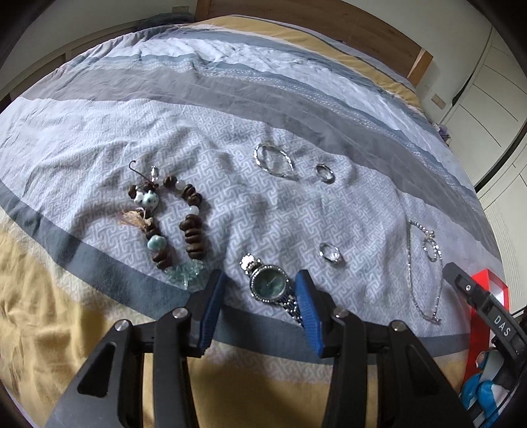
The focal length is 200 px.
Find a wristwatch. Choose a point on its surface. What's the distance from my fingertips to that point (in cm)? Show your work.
Where the fingertips would meet: at (260, 274), depth ≈ 13.1 cm
Wristwatch: at (269, 284), depth ≈ 11.4 cm
Ahead = object depth - fingertip depth = 11.4 - 13.1 = -1.7 cm
Right of the fingertips ≈ 0.5 cm
Down from the fingertips ≈ 0.2 cm
Distance = sqrt(ahead^2 + right^2 + down^2) = sqrt((-1.7)^2 + 0.5^2 + 0.2^2) = 1.8 cm
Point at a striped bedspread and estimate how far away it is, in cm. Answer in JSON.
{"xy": [187, 100], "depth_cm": 20.5}
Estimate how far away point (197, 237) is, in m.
0.118
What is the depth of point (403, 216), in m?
0.185
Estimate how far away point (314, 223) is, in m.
0.153
